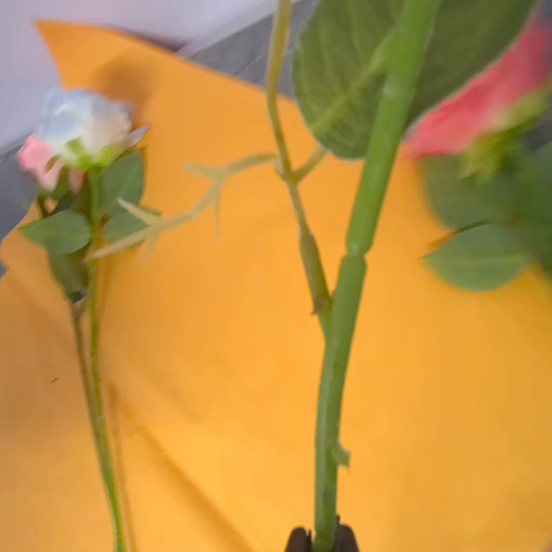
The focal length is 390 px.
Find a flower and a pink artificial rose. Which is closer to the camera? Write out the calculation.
Flower: at (87, 133), depth: about 32.8 cm
Pink artificial rose: at (470, 114), depth: about 18.9 cm
Comparison: 18.9 < 32.8
Closer: pink artificial rose
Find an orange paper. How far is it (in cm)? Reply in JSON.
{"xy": [478, 436], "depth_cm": 21.5}
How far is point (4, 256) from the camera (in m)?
0.456
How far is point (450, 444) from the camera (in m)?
0.221
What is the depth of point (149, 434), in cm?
32.8
